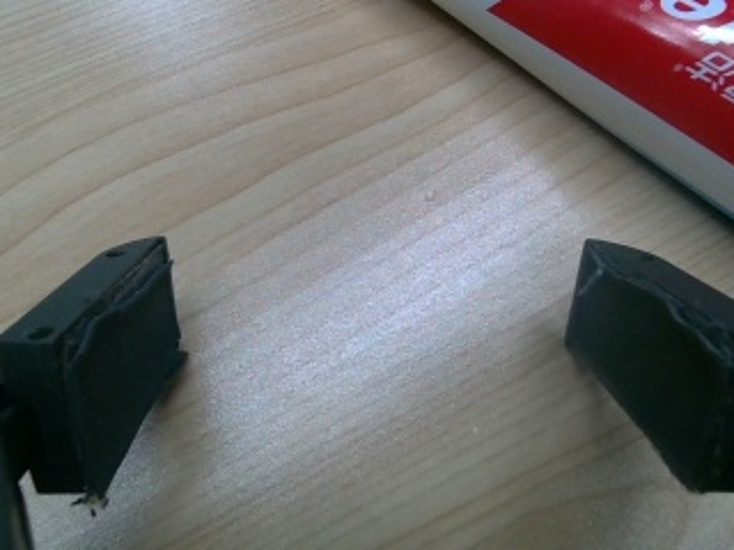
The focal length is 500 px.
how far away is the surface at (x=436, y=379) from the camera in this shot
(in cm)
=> 10.2 cm
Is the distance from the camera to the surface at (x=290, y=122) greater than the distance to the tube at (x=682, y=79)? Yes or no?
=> Yes
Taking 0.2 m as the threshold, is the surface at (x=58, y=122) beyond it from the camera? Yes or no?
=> No
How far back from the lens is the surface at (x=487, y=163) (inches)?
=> 4.9 in
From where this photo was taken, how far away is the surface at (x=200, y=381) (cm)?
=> 9.8 cm
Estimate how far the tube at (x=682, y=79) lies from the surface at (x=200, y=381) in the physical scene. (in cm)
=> 11.7 cm
